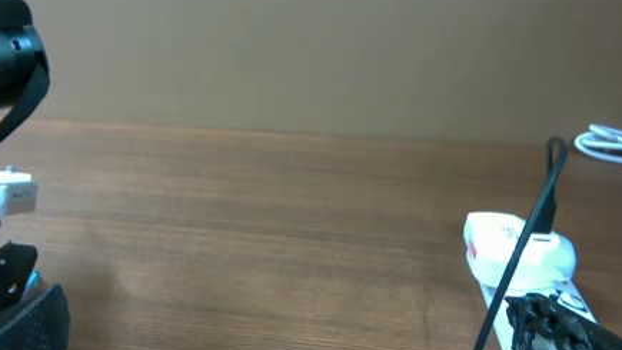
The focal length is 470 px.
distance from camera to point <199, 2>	56.6 cm
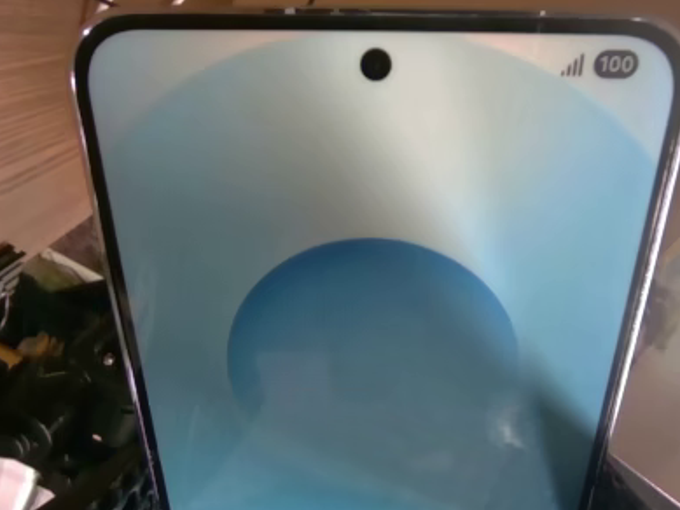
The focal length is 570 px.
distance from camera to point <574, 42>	6.1 cm
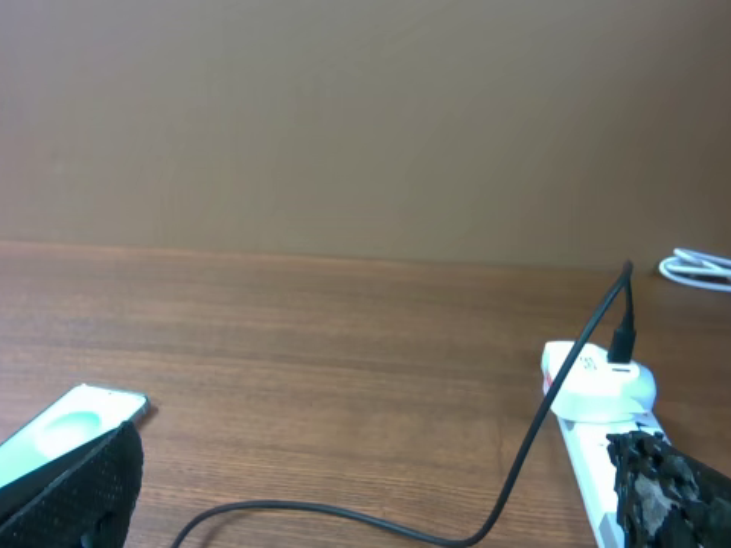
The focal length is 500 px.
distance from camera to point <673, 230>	59.2 cm
